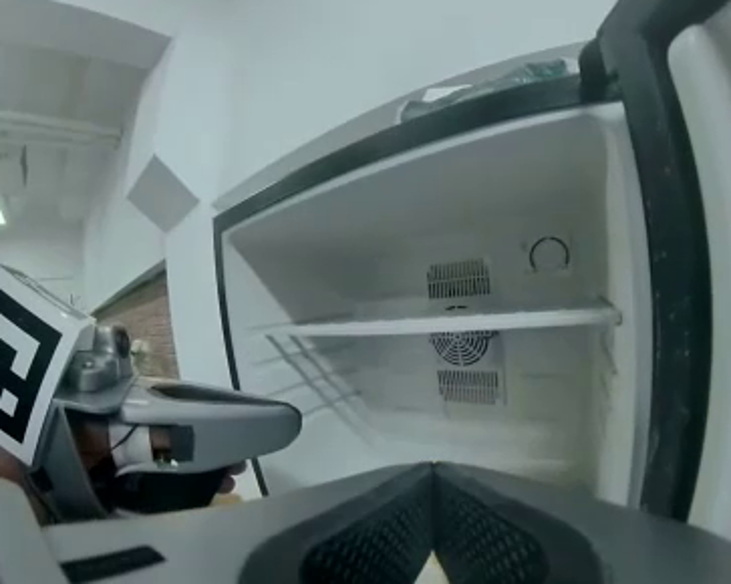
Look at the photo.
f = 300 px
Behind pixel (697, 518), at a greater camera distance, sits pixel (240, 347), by 0.306 m.
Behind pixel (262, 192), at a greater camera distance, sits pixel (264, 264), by 0.079 m.
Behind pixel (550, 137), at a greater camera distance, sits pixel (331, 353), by 0.301 m.
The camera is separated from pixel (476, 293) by 0.372 m.
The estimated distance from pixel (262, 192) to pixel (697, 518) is 0.362 m.
